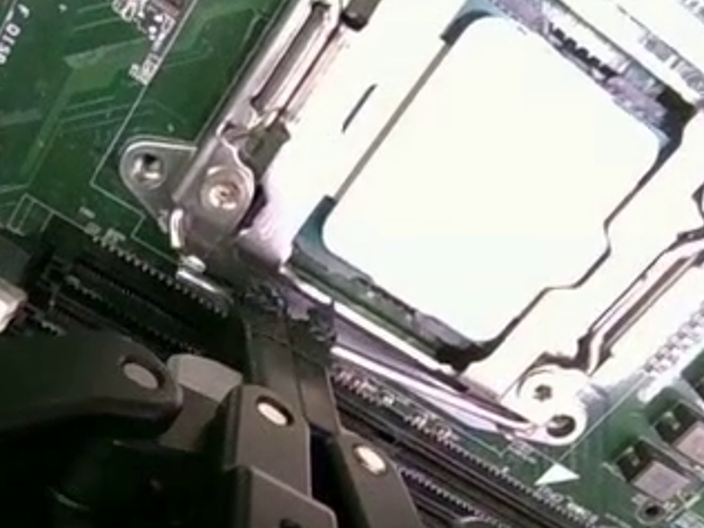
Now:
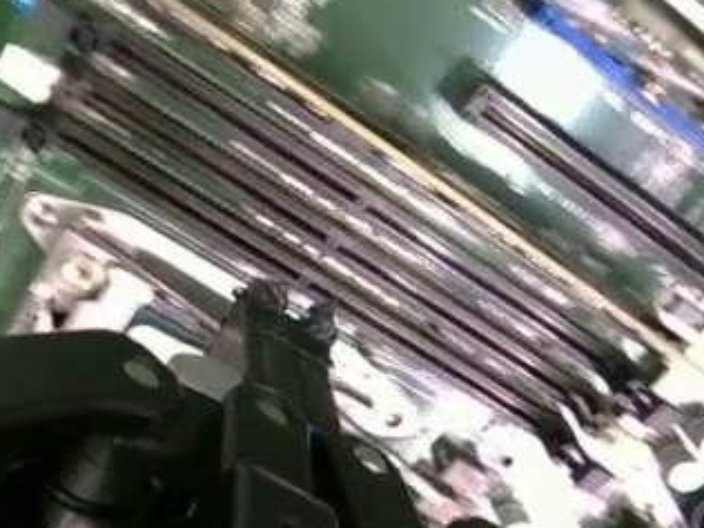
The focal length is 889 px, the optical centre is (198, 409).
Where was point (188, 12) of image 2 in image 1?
out of view
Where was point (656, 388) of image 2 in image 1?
out of view
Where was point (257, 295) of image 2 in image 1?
on the gripper
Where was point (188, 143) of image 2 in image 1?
out of view
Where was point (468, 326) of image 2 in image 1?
out of view
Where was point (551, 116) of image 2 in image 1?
out of view
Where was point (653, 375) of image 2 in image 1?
out of view
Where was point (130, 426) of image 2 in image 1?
on the gripper
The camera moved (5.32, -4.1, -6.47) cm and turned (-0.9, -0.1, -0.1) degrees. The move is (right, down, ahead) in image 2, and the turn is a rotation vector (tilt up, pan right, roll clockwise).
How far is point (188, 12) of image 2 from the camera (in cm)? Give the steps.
In image 1: out of view, so can't triangulate
Estimated depth ~ 15.2 cm
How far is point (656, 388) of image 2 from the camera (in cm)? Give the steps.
In image 1: out of view, so can't triangulate
Estimated depth ~ 19.2 cm
